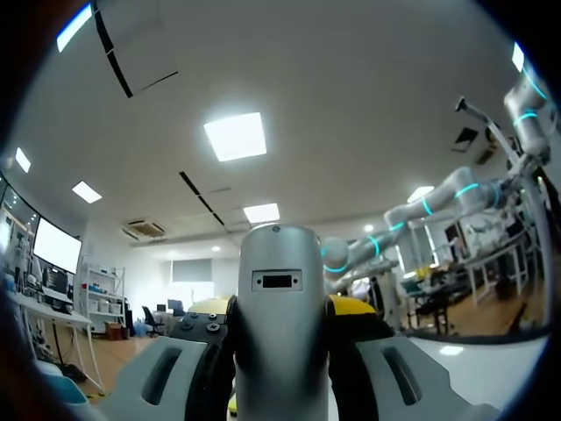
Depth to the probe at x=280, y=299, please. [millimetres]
Roughly 81 millimetres from the viewpoint.
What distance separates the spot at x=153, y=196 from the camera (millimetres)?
2422 millimetres or so.
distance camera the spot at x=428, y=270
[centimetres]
Close to 324.5 centimetres.
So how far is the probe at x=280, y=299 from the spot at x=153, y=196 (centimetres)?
It comes to 316.1 centimetres.
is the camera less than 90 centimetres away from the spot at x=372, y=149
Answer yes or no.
No.
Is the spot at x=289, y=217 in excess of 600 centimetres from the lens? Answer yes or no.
No.
